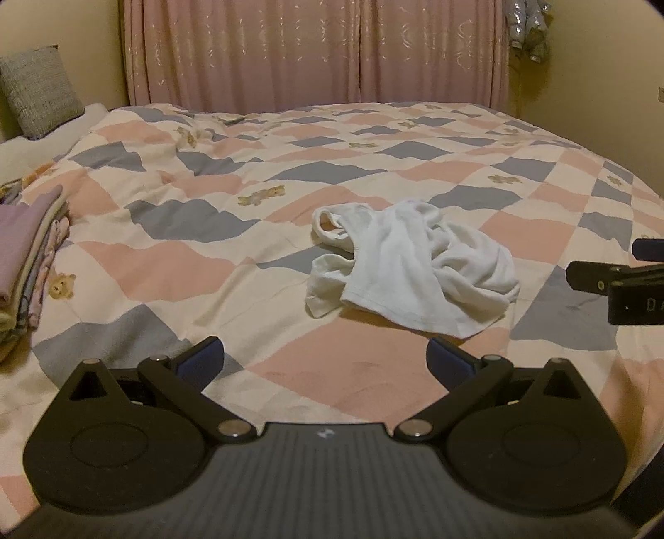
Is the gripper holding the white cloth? No, its jaws are empty.
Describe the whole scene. A black gripper with two open jaws is in the foreground, with part of another dark device at the right edge. Beyond it is a bed covered in a pink, grey and cream patterned sheet, with a crumpled white cloth item in the middle and folded fabrics stacked on the left. Pink curtains hang at the back, and a grey cushion rests at the upper left.
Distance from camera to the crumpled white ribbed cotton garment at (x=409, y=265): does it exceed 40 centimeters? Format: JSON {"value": false}
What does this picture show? A robot gripper faces a bed with a patterned cover, where a crumpled white cloth item lies in the middle and a stack of folded fabric sits at the left.
